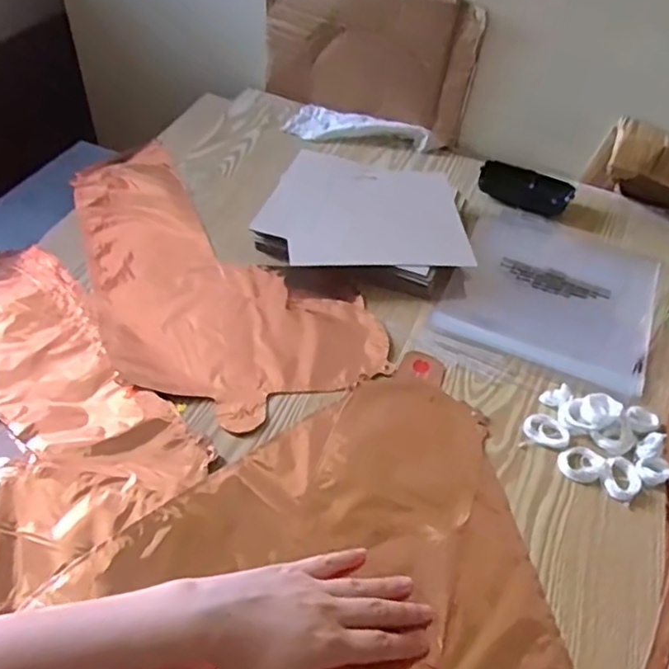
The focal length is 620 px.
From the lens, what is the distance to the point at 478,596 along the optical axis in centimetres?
42.9

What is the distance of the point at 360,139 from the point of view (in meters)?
0.863

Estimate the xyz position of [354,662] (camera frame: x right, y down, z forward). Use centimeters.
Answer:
(1.2, 20.3, 36.7)

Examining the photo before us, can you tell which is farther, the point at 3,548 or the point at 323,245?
the point at 323,245

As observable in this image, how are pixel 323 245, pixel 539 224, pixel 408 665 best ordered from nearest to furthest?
pixel 408 665 < pixel 323 245 < pixel 539 224

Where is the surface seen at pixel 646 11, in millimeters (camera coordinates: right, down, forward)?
(336, -345, 715)

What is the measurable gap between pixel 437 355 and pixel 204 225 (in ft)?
1.007

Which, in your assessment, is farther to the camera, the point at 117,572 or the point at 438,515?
the point at 438,515

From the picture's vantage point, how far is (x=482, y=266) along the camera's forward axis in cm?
68.6

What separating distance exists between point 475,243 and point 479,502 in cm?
33.1

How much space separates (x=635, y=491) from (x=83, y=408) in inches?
18.00

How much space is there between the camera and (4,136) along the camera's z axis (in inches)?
41.21

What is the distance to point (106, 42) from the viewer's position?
1171 millimetres

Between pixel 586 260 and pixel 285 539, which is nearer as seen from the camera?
pixel 285 539

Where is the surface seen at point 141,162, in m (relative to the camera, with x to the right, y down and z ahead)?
(-0.244, -0.213, 0.795)

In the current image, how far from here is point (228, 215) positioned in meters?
0.722

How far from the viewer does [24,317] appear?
585 mm

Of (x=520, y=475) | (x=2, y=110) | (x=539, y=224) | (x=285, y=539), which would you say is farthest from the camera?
(x=2, y=110)

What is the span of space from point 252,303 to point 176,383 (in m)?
0.129

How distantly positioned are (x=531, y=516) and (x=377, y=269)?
0.298m

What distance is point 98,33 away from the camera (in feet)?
3.793

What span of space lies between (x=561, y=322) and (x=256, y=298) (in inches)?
12.20

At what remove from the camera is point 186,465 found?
18.84 inches
